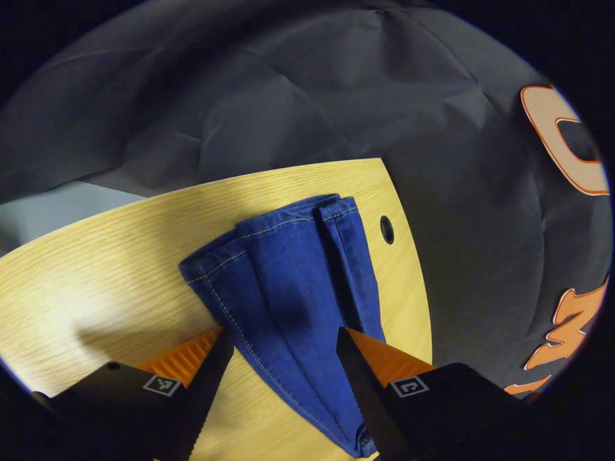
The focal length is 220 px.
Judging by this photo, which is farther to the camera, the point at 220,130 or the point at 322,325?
the point at 220,130

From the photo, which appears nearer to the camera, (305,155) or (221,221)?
(221,221)

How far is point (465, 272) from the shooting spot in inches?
16.68

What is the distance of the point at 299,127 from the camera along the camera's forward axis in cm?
48.0

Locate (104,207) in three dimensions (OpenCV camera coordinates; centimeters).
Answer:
(-82.7, -12.2, 60.6)

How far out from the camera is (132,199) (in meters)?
0.707

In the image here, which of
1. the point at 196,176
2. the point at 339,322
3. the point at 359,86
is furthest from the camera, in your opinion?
the point at 196,176

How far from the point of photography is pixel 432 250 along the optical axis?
1.559 feet

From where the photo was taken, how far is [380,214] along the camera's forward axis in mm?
372

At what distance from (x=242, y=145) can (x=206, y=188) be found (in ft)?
1.497

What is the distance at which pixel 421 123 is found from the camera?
36.7 cm

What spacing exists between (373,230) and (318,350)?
22.2cm

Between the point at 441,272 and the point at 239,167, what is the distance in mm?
652

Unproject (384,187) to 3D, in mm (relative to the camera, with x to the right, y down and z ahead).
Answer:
(160, -102, 428)

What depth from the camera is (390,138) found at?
16.95 inches

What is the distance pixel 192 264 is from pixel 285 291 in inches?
3.00

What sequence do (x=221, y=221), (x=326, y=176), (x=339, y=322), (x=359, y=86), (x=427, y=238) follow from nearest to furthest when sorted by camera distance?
(x=221, y=221) < (x=339, y=322) < (x=326, y=176) < (x=359, y=86) < (x=427, y=238)

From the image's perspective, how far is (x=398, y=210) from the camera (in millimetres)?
453

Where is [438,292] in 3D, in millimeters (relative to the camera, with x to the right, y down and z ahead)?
(361, 184, 497)

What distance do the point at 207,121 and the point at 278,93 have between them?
0.201 meters

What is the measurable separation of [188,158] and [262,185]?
0.543m

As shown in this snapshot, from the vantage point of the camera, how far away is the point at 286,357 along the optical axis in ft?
0.496

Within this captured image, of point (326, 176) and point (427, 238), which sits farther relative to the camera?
point (427, 238)
